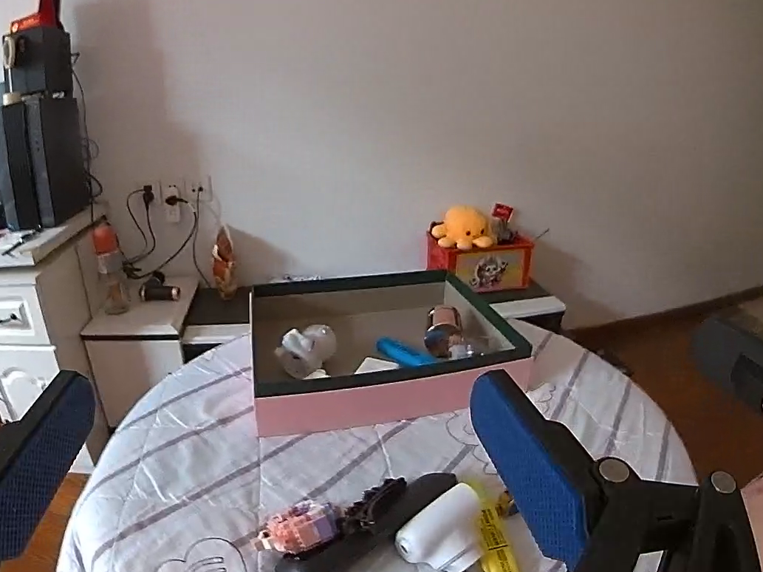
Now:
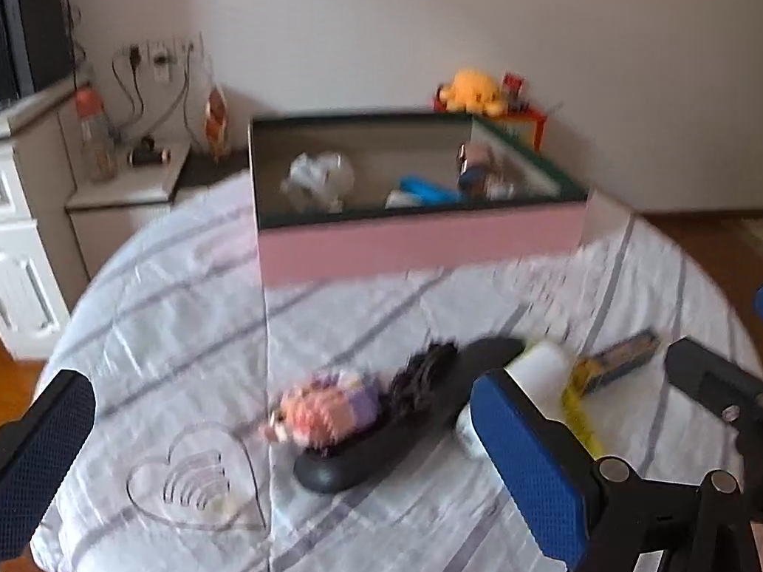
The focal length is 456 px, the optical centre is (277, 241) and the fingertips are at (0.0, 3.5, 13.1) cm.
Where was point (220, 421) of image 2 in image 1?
[223, 537]
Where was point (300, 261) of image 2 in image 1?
[288, 416]
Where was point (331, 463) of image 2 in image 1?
[301, 565]
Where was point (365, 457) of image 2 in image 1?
[325, 561]
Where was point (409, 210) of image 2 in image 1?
[378, 374]
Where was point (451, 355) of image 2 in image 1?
[401, 488]
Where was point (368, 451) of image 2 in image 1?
[327, 557]
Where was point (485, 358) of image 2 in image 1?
[428, 489]
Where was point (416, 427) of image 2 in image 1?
[364, 541]
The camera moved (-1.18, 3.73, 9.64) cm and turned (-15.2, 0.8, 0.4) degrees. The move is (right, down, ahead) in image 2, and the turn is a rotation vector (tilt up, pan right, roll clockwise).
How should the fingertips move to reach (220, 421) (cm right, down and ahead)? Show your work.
In image 1: (223, 537)
Lens distortion: too large to triangulate
Depth by eye: about 22.8 cm
Right of the camera: about -3.1 cm
Down from the camera: about 9.6 cm
From the fingertips = (right, down, depth) - fingertips = (-3.1, 9.6, 22.8) - (0.0, 3.5, 13.1) = (-3.1, 6.1, 9.7) cm
Between the fingers? no
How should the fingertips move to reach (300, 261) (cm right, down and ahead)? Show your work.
In image 1: (288, 416)
Lens distortion: too large to triangulate
Depth by eye: about 32.3 cm
Right of the camera = (x - centre x) * depth / focal length = (300 - 277) * 32.3 / 456 = 1.6 cm
Down from the camera = (y - centre y) * depth / focal length = (261 - 241) * 32.3 / 456 = 1.4 cm
From the fingertips = (right, down, depth) - fingertips = (1.6, 1.4, 32.3) - (0.0, 3.5, 13.1) = (1.6, -2.1, 19.2) cm
Between the fingers? no
